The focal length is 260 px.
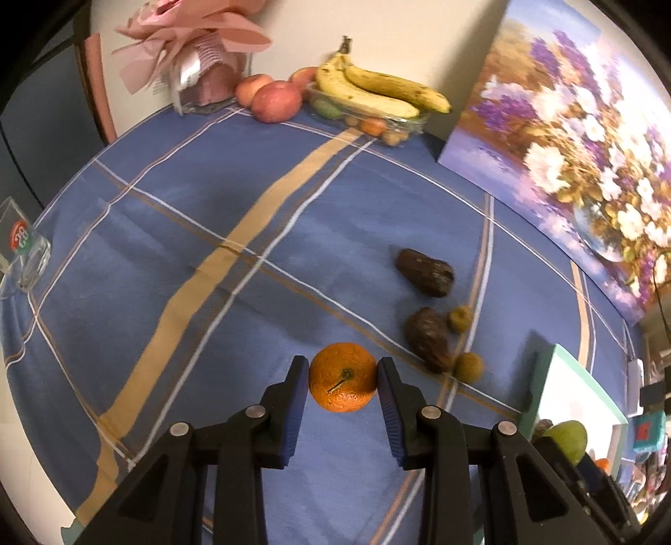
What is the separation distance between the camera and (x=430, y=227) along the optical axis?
0.262m

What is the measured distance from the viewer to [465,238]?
0.869ft

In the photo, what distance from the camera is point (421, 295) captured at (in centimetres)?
22.4

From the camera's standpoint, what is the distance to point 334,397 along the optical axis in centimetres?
11.3

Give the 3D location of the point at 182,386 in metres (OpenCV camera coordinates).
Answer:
(-0.119, 0.070, 0.160)

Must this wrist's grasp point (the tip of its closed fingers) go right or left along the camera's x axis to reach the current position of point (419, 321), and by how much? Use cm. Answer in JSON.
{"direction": "right", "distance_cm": 6.1}

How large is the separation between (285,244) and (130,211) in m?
0.203

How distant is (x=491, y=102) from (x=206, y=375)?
1.469ft

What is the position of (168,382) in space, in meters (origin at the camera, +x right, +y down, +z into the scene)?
(-0.132, 0.068, 0.158)

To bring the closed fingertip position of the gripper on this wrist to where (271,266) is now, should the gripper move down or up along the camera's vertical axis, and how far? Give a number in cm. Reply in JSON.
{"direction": "up", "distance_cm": 5.9}

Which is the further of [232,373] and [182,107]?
[182,107]

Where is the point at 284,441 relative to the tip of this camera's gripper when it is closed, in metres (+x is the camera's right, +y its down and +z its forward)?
(-0.017, 0.010, -0.062)

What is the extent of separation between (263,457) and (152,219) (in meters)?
0.268

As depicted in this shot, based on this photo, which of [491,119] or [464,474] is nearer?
[464,474]

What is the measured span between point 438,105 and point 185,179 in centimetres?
34.9

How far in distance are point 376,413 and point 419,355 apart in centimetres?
5.8

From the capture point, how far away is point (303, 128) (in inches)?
12.53

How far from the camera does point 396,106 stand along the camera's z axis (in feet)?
0.930

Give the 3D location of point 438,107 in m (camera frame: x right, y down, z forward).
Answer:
(0.140, -0.264, 0.271)

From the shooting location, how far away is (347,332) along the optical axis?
0.200 meters

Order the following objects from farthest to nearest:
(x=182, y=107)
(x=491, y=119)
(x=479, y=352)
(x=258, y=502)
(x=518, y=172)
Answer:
1. (x=182, y=107)
2. (x=518, y=172)
3. (x=491, y=119)
4. (x=479, y=352)
5. (x=258, y=502)

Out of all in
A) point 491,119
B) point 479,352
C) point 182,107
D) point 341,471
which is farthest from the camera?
point 182,107

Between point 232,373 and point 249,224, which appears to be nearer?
point 232,373

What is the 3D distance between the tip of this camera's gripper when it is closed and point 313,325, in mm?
71

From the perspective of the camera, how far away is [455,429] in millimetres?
66

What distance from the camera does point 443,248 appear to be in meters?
0.252

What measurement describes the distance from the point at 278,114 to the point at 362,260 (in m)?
0.266
